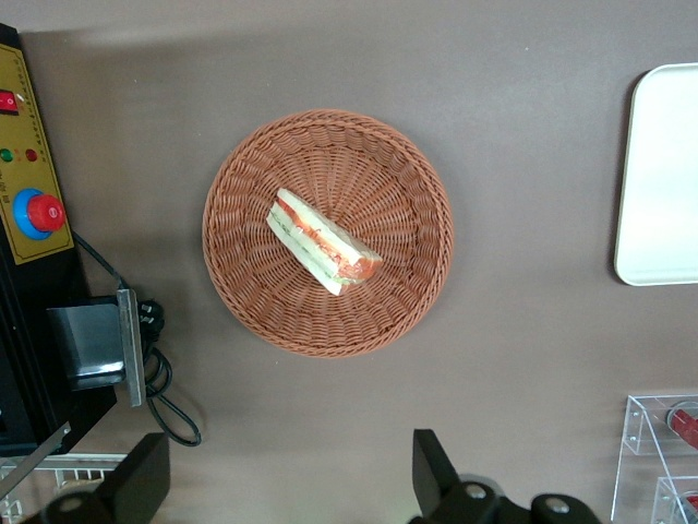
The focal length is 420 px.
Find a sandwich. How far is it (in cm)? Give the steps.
Pixel: (322, 243)
Edges: (302, 263), (332, 223)
Span in pixels = √((332 - 302)² + (263 - 223)²) = 50 px
True span ≈ 5.5 cm
Distance = focal length × true span / span in pixels = 420 × 5.5 / 50 = 46.2 cm
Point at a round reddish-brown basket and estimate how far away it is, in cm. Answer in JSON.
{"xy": [252, 274], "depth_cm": 54.8}
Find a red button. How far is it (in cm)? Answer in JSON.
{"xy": [33, 209], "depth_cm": 46.5}
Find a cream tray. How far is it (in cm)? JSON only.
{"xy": [660, 176], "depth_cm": 51.8}
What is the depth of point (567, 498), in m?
0.100
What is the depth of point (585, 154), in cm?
51.6
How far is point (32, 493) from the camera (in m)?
0.659
